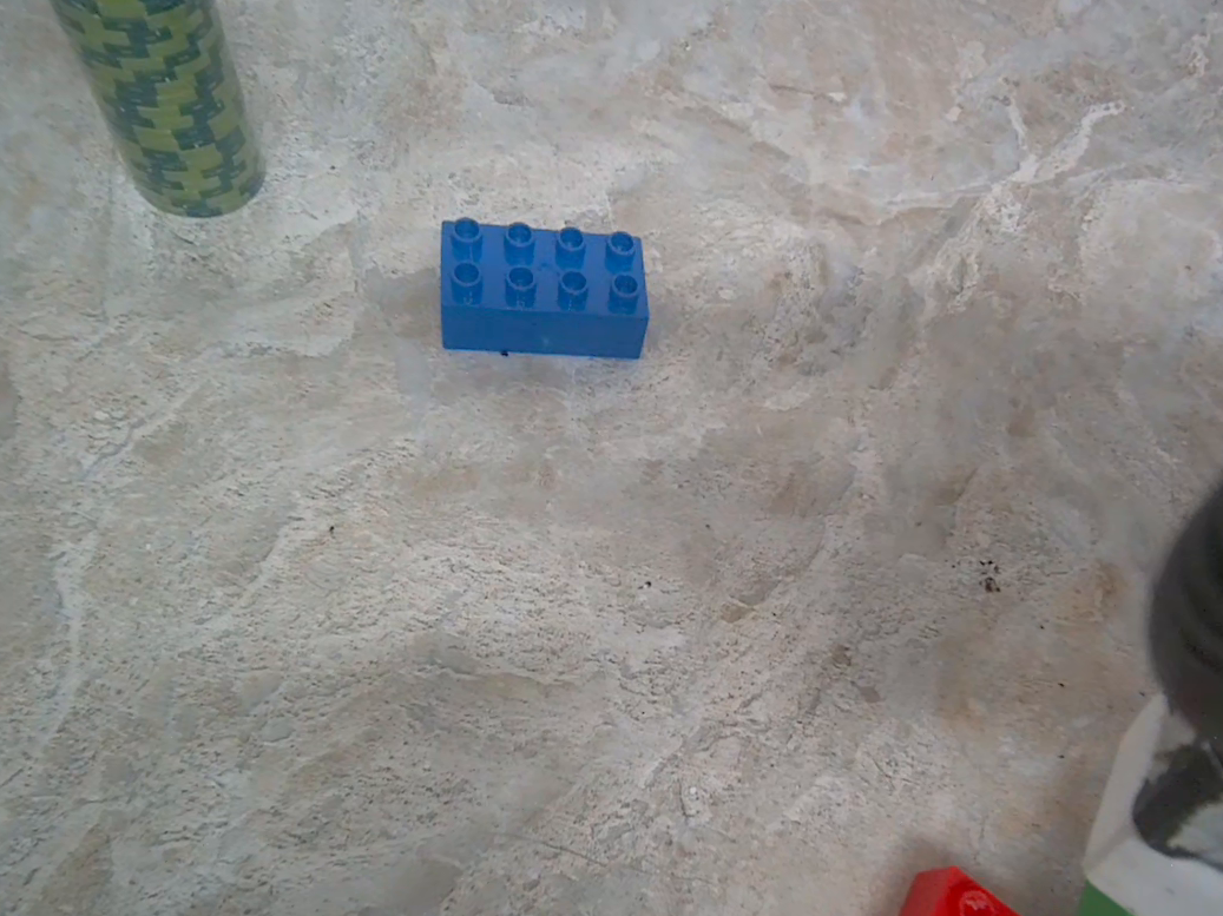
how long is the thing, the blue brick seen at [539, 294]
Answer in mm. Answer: 60 mm
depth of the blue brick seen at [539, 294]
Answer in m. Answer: 0.236 m
